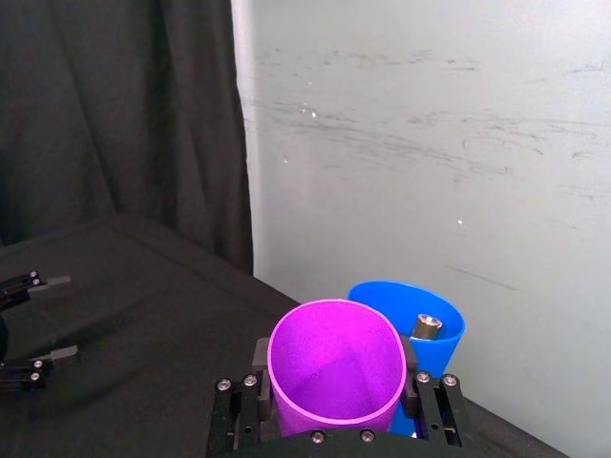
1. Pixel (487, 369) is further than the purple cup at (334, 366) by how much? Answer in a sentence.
Pixel (487, 369) sits 52.1 cm further back.
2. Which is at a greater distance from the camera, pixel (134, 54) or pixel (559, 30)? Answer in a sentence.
Pixel (134, 54) sits farther back.
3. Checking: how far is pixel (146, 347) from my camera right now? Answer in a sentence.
That's 43.9 cm.
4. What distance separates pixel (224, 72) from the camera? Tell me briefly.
79.3 cm, roughly.
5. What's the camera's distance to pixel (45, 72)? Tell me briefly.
Maybe 62.8 cm.
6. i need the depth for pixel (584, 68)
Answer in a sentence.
I'd say 45.2 cm.
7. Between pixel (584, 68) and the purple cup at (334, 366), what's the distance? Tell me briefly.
Around 50.1 cm.
